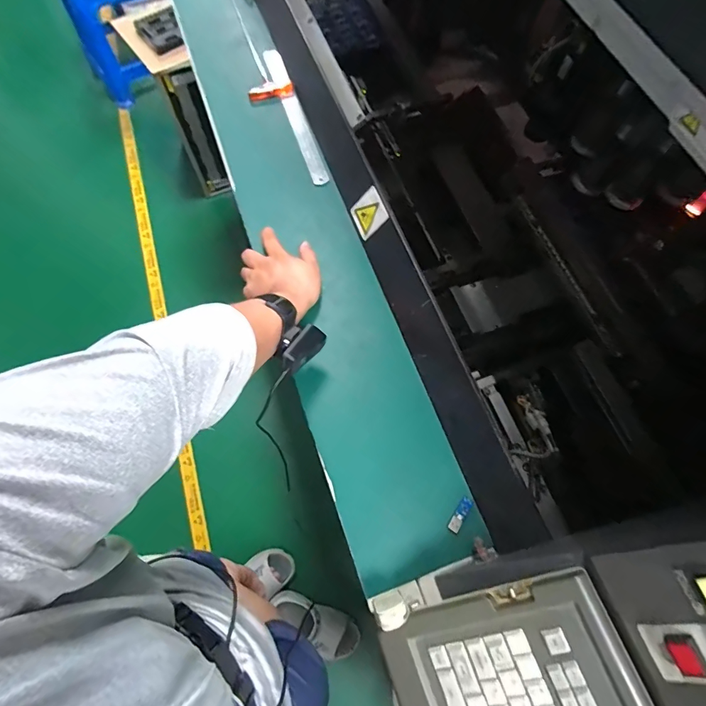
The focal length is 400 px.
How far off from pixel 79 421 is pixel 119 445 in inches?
1.03

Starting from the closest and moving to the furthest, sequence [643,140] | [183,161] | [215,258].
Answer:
1. [643,140]
2. [183,161]
3. [215,258]

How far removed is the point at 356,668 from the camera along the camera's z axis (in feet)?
3.890

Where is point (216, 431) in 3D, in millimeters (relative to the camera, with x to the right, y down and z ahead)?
(-496, 285, 1447)

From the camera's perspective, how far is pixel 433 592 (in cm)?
44.7

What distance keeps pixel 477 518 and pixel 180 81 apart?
1581mm

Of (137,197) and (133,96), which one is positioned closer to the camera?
(137,197)

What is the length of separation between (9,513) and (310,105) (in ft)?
2.424

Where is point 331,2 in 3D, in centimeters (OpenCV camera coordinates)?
(-4.8, -78.1, 88.8)

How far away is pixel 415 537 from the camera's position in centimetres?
47.6

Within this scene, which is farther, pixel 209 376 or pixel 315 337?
pixel 315 337

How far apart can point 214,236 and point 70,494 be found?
1816 millimetres

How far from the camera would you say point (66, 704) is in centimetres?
18.2

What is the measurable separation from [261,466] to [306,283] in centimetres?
109.4

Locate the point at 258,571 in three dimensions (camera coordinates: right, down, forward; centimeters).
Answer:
(-29.3, 68.0, 124.1)

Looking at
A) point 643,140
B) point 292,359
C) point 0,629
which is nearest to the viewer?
point 0,629

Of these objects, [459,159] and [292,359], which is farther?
[459,159]

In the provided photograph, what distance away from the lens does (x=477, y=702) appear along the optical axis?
356mm

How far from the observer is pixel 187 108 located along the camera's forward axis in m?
1.409

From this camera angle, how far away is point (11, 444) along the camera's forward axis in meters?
0.198

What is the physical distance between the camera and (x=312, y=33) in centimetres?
72.3

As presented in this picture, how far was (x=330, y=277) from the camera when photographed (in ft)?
1.928

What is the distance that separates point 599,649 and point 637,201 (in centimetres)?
67.3
